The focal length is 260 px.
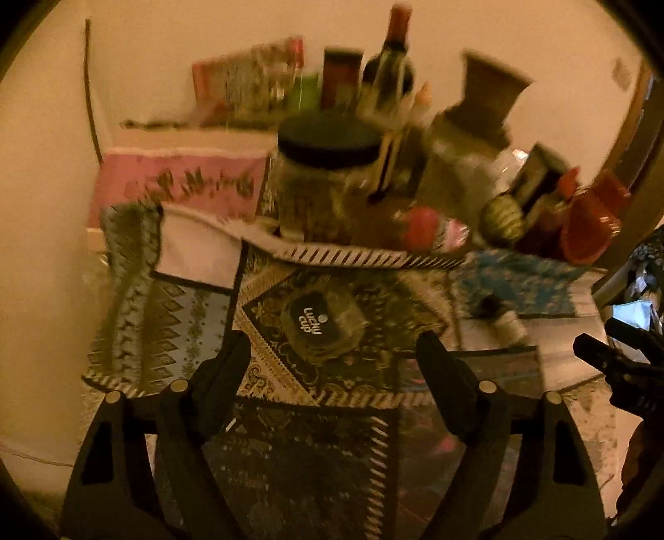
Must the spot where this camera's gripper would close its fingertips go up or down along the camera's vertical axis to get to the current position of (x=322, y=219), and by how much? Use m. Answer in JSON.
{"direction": "up", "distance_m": 0.080}

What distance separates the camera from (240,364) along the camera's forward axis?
94 millimetres

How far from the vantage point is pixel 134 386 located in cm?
16.7

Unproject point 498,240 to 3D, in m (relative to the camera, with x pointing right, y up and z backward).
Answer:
(0.237, 0.039, -0.308)

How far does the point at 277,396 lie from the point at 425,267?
0.657ft

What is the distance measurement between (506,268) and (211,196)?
37.2 centimetres

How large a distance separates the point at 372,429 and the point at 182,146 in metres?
0.369

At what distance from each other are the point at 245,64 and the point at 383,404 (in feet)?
1.856

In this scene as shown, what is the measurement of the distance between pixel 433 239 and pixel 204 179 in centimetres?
26.4

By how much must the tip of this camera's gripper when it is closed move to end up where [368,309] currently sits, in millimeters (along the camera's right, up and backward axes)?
(35, -6, -113)

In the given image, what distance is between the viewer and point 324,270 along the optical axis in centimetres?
25.9

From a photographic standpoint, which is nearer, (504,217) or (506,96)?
(506,96)

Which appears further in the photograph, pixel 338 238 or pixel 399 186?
pixel 399 186

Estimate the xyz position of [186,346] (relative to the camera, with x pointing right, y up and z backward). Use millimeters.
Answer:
(-132, -71, -195)

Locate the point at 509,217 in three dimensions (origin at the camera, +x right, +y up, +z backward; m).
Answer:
(0.252, 0.071, -0.295)

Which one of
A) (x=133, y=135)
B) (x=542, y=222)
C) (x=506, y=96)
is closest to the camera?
(x=506, y=96)

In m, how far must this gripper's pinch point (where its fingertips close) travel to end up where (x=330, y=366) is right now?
0.099

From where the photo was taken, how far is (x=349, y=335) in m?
0.229

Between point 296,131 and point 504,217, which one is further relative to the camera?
point 504,217

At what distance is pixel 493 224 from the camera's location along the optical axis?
309 mm

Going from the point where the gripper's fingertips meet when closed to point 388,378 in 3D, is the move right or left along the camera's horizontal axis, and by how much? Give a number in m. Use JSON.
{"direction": "right", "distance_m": 0.051}

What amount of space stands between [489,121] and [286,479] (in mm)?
383

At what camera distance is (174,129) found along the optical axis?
0.833 feet

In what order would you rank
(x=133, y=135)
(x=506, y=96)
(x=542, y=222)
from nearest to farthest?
(x=506, y=96), (x=133, y=135), (x=542, y=222)

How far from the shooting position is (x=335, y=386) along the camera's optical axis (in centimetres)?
20.4

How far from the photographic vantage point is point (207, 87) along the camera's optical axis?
1.225 ft

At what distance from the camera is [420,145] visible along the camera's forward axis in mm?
286
